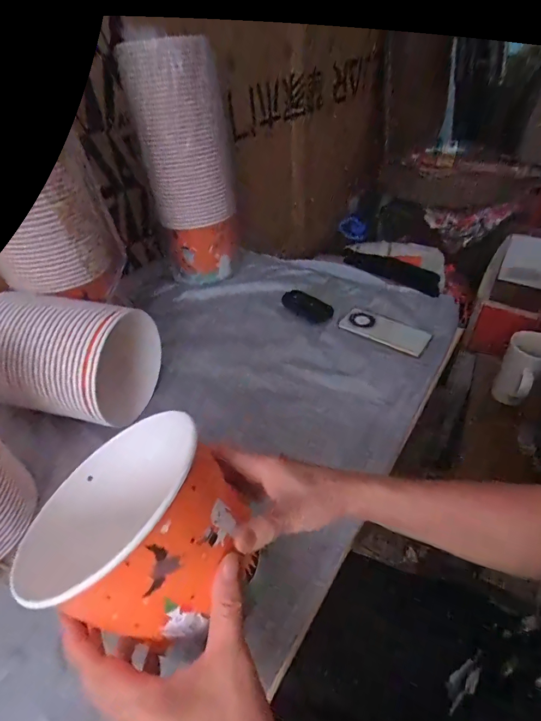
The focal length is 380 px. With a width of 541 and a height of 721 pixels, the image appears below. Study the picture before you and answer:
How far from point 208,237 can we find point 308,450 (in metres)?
0.483

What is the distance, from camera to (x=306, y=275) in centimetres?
85.2

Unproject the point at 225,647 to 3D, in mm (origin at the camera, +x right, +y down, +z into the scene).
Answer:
(-30, 188, 248)

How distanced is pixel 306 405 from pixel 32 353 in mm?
389

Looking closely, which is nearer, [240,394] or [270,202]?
[240,394]

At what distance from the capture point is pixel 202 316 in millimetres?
754

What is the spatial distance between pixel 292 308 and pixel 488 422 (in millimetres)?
524

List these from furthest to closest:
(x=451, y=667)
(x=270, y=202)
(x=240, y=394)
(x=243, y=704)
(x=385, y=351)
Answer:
(x=270, y=202) > (x=385, y=351) > (x=240, y=394) > (x=451, y=667) > (x=243, y=704)

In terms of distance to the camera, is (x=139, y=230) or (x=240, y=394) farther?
(x=139, y=230)

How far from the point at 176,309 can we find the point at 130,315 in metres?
0.222

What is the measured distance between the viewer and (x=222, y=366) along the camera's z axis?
64.4 centimetres

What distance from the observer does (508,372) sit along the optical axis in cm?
78.1

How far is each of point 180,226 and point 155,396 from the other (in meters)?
0.363

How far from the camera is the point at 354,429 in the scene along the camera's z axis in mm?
542

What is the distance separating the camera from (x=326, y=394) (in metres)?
0.592

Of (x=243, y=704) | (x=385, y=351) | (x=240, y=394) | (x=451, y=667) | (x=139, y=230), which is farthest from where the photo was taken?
(x=139, y=230)

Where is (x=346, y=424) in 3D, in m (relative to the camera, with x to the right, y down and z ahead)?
(0.110, 0.092, 0.549)

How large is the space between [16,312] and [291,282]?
50.6cm

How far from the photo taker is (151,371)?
57.8 cm

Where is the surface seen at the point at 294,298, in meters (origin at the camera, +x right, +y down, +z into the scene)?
(0.049, -0.127, 0.770)

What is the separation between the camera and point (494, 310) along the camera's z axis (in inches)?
41.65

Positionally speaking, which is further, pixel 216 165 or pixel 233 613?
pixel 216 165

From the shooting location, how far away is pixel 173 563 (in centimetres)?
24.8
